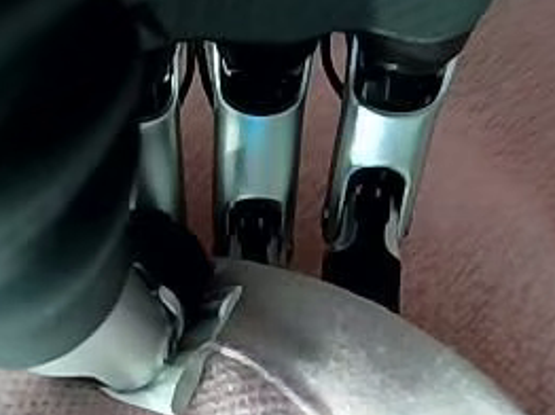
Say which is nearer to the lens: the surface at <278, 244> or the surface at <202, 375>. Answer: the surface at <202, 375>
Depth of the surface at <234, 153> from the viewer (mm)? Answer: about 109 mm
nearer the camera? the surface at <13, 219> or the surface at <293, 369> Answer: the surface at <13, 219>
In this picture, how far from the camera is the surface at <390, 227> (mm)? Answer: about 114 mm
